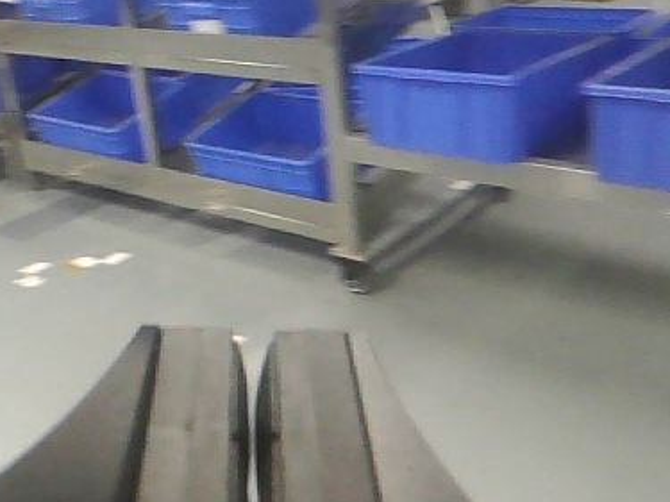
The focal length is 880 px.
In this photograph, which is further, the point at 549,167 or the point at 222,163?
the point at 222,163

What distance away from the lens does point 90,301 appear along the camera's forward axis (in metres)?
2.15

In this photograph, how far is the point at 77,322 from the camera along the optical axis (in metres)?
2.06

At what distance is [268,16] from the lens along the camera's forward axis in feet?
6.88

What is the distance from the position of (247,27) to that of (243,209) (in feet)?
1.66

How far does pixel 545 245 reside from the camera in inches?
90.09

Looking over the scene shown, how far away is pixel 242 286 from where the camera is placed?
217.4cm

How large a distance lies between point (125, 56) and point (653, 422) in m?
1.56

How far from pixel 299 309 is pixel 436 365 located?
1.223 feet

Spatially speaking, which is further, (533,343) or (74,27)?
(74,27)

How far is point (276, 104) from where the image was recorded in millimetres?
2484

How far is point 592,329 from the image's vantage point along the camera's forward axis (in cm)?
193.1

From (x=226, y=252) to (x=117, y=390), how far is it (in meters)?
2.28

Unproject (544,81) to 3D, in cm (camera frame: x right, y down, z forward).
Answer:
(39.2, -32.3, 173.3)

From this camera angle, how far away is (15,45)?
2.63 m

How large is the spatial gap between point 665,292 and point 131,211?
4.810ft

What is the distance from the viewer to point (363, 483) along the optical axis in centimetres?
8.7

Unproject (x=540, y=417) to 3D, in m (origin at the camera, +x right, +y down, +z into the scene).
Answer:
(0.357, 0.291, 1.668)

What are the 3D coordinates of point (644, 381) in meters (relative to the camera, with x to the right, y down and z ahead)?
(0.560, 0.235, 1.755)

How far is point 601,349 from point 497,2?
1089mm
